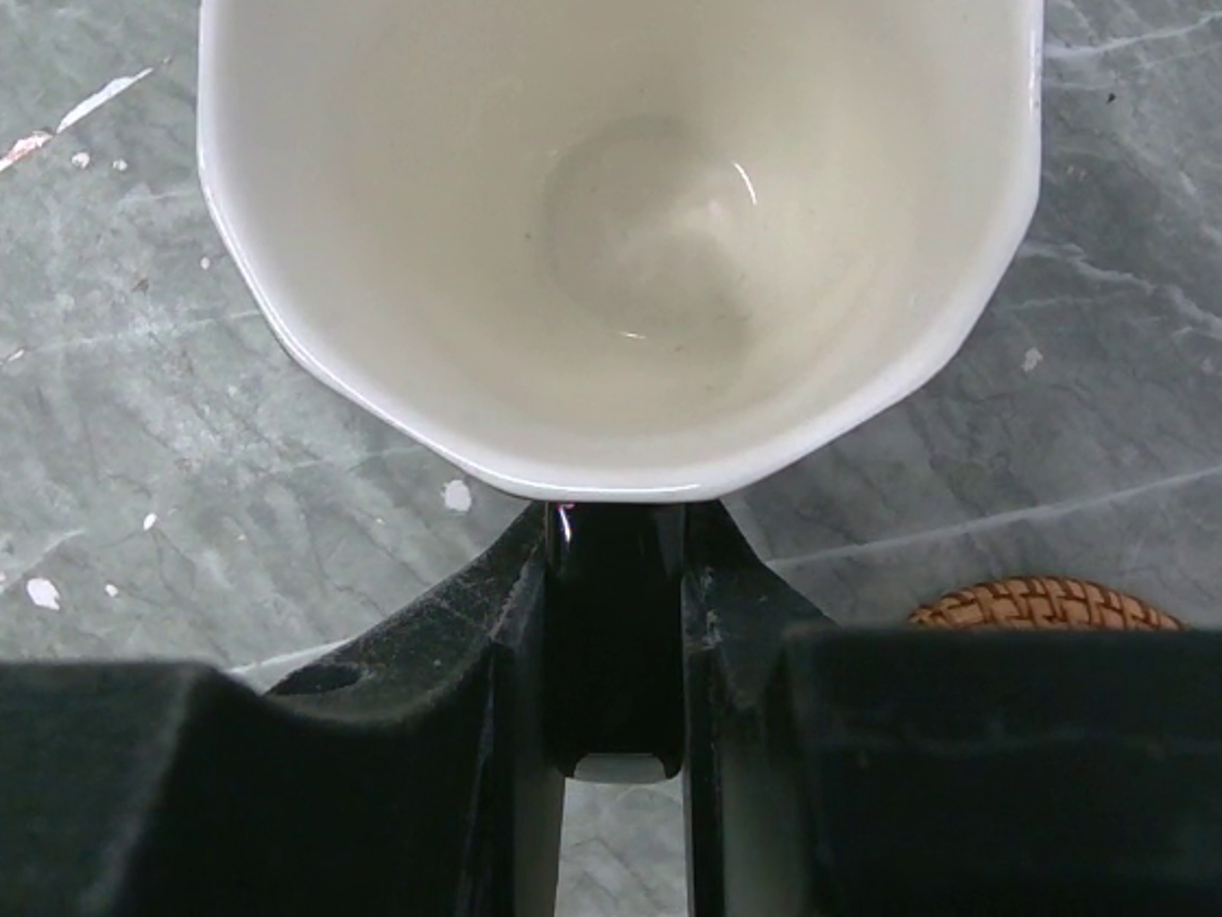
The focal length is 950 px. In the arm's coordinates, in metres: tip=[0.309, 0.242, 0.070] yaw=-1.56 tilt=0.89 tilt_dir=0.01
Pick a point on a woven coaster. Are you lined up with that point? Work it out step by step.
Woven coaster: pixel (1015, 601)
Where the gripper would land if it went straight down: (633, 507)
Offset right in the picture ≈ 0.081 m
Offset up in the picture ≈ -0.026 m
Picture right, in the arm's axes = (cos(yaw), sin(yaw)) = (cos(-1.56), sin(-1.56)) = (0.011, -1.000)
Picture up, in the arm's axes = (-sin(yaw), cos(yaw)) = (1.000, 0.011)
Move = offset right × picture right + offset up × picture up = 0.081 × (0.011, -1.000) + (-0.026) × (1.000, 0.011) = (-0.025, -0.081) m
Target = tip + move = (0.309, 0.242) + (-0.025, -0.081) = (0.284, 0.161) m
Distance to move = √((-0.025)² + (-0.081)²) = 0.085 m
Lined up (within 0.02 m)? 0.085 ≥ 0.02, so no
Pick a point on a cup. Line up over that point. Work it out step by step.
Cup: pixel (616, 110)
Where the gripper would land if it went straight down: (633, 507)
Offset right in the picture ≈ -0.002 m
Offset up in the picture ≈ 0.064 m
Picture right, in the arm's axes = (cos(yaw), sin(yaw)) = (cos(-1.56), sin(-1.56)) = (0.011, -1.000)
Picture up, in the arm's axes = (-sin(yaw), cos(yaw)) = (1.000, 0.011)
Move = offset right × picture right + offset up × picture up = -0.002 × (0.011, -1.000) + 0.064 × (1.000, 0.011) = (0.064, 0.003) m
Target = tip + move = (0.309, 0.242) + (0.064, 0.003) = (0.373, 0.245) m
Distance to move = √(0.064² + 0.003²) = 0.064 m
Lined up before the move (within 0.02 m)? 0.064 ≥ 0.02, so no
